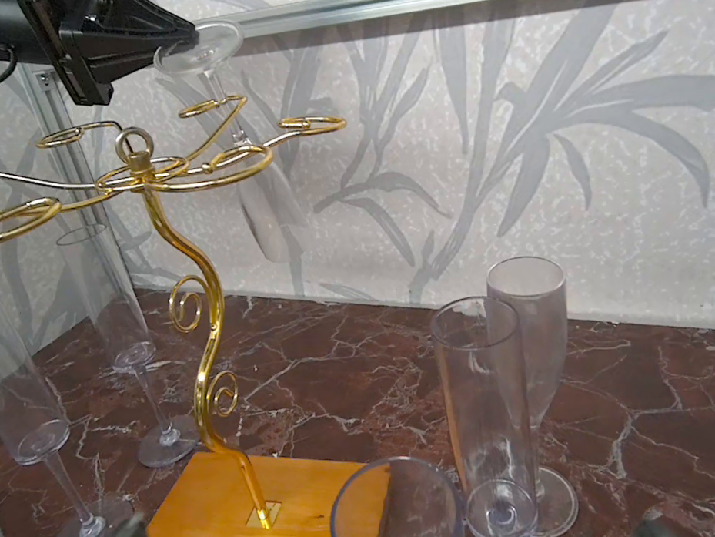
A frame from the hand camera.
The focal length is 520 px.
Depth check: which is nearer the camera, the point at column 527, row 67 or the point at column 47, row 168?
point at column 527, row 67

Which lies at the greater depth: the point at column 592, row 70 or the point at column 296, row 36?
point at column 296, row 36

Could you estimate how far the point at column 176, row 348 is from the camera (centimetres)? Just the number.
78.0

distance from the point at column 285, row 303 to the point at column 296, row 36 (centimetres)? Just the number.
37.1

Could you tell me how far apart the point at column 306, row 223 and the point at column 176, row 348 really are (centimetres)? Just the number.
25.7

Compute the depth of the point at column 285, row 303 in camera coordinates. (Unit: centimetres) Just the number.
83.0

